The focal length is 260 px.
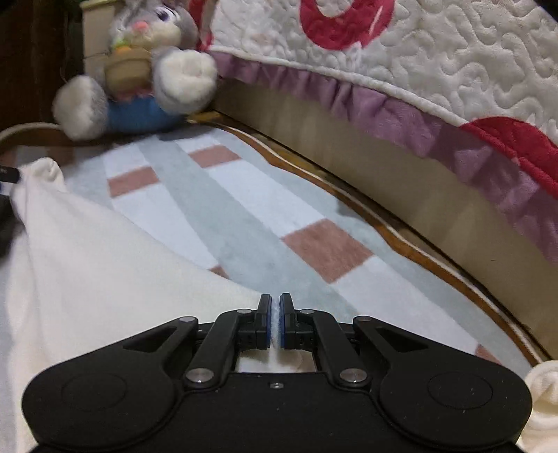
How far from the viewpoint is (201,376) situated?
0.056 metres

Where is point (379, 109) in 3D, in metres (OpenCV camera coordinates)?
(0.114, -0.147, 0.245)

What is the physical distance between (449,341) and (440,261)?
104 mm

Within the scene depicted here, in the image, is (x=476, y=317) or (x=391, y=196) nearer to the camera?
(x=476, y=317)

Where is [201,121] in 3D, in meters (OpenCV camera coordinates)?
(-0.168, -0.273, 0.521)

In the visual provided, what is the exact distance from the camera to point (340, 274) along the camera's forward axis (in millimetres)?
225

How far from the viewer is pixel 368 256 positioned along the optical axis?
24.5 centimetres

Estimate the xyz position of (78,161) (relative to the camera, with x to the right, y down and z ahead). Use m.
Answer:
(-0.371, -0.153, 0.368)

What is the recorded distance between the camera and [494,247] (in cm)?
21.4

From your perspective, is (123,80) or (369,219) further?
(123,80)

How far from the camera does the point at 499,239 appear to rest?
0.677ft

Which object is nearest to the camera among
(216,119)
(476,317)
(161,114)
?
(476,317)

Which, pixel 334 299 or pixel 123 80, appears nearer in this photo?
pixel 334 299

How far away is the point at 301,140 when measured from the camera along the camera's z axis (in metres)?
0.415

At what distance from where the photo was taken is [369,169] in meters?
0.334

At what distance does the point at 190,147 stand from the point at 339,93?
0.847ft

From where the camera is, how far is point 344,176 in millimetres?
363

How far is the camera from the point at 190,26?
15.24 inches

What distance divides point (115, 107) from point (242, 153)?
0.268 meters

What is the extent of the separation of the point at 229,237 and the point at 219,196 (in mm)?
76

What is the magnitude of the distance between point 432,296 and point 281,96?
41.4 centimetres

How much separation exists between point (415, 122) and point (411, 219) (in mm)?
126

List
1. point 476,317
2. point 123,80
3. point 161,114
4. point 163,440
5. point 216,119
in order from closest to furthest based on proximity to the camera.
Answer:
1. point 163,440
2. point 476,317
3. point 123,80
4. point 161,114
5. point 216,119
